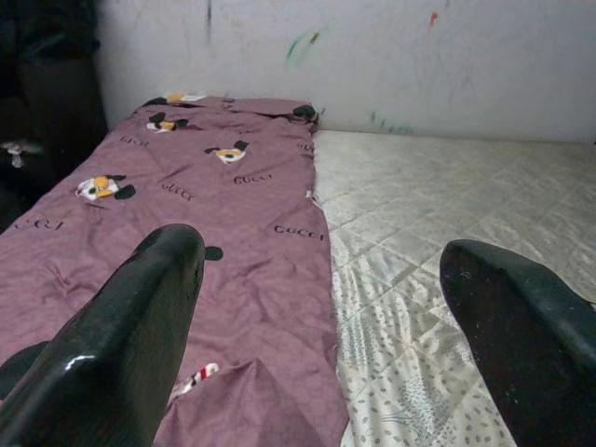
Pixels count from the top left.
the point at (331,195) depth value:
0.958 m
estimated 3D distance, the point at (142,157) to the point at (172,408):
0.782 m
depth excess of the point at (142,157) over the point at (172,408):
0.633 m
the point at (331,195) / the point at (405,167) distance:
0.319 m
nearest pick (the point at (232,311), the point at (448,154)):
the point at (232,311)
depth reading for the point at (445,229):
0.850 m
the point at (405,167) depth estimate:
1.147 m
